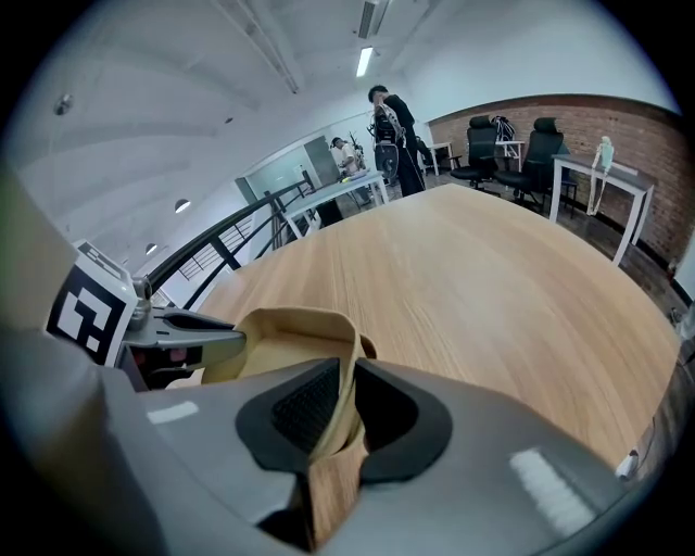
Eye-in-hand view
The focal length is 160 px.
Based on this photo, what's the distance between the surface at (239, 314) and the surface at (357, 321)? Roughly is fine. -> 33 centimetres
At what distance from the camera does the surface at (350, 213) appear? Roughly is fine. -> 318 centimetres
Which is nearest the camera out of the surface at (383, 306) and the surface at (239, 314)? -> the surface at (383, 306)
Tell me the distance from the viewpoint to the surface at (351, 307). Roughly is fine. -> 26 centimetres
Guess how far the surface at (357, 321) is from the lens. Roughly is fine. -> 23 centimetres
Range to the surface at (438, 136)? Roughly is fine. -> 308 centimetres
